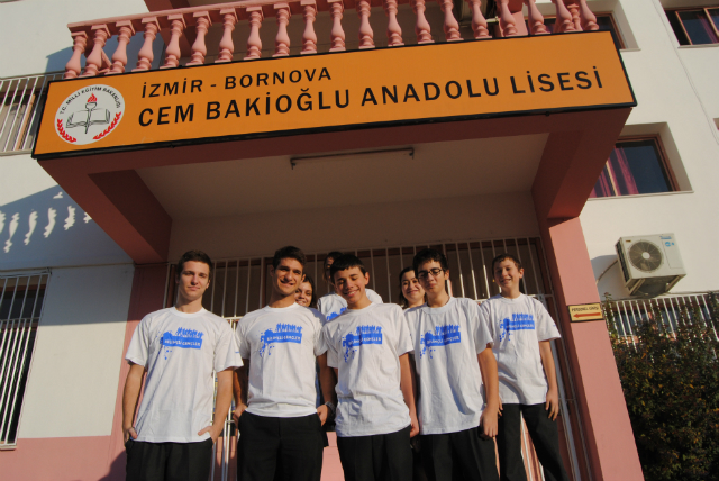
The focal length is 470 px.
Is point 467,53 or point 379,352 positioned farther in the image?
point 467,53

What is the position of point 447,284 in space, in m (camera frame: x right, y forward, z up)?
(0.88, 4.67, -0.44)

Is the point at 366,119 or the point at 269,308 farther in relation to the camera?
the point at 366,119

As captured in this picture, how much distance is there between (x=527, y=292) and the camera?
4816mm

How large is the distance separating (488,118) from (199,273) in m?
2.19

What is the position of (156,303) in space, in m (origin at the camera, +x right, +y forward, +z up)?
(-2.11, 4.88, -0.66)

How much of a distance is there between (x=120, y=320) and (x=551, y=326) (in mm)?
4122

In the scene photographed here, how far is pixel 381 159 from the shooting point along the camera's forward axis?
4.53 meters

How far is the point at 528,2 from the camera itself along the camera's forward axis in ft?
12.8

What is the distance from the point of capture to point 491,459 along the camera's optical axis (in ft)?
7.80

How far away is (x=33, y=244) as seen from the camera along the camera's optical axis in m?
5.28

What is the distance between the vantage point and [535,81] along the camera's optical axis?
133 inches

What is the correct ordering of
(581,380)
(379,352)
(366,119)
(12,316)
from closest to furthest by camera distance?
(379,352)
(366,119)
(581,380)
(12,316)

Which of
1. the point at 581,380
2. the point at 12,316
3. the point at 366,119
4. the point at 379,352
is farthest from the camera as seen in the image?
the point at 12,316

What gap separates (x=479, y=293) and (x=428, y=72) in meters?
3.21

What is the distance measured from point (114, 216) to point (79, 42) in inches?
58.9

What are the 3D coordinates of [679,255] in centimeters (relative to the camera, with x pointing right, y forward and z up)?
(312, 457, -15)

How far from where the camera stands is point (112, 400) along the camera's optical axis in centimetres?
451

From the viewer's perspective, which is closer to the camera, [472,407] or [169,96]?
[472,407]

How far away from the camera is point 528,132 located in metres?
3.50

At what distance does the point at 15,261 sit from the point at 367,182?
401 centimetres

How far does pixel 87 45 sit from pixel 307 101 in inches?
88.0

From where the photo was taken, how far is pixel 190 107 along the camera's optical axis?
11.5ft
